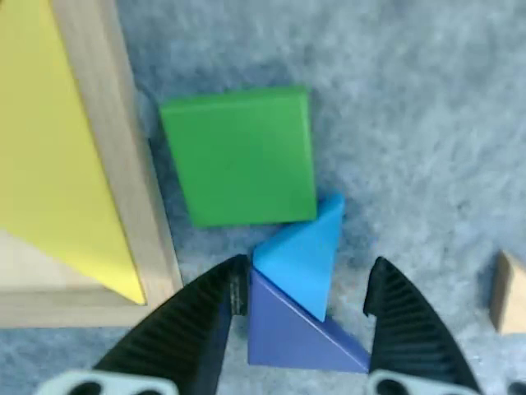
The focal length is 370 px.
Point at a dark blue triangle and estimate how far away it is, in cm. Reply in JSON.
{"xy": [296, 337], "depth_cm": 12.9}
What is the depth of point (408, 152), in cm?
10.3
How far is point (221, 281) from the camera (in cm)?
10.4
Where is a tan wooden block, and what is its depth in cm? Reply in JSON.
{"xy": [509, 291], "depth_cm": 11.9}
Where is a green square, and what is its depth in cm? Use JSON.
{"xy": [239, 157], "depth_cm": 9.3}
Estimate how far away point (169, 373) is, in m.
0.077
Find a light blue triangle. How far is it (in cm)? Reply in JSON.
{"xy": [300, 251], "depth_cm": 11.1}
